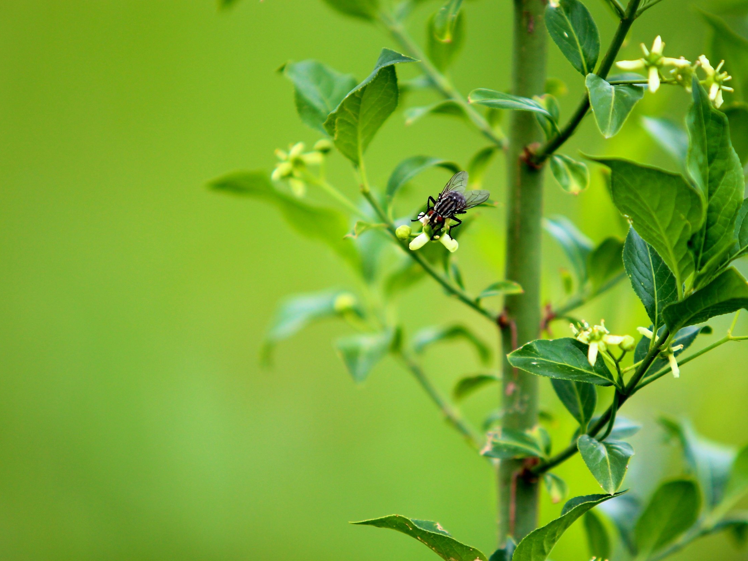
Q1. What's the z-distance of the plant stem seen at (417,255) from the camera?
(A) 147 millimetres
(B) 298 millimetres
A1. A

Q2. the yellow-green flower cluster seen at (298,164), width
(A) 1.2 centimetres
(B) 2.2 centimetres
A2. A

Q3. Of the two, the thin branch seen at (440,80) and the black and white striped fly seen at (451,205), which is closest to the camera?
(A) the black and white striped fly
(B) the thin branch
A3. A

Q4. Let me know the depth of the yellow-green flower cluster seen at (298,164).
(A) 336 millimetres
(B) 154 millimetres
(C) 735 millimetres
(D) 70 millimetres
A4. B

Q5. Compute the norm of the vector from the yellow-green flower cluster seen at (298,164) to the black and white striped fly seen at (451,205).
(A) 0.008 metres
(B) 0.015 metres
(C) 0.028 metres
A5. C

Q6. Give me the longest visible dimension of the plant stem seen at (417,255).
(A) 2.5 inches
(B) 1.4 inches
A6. B

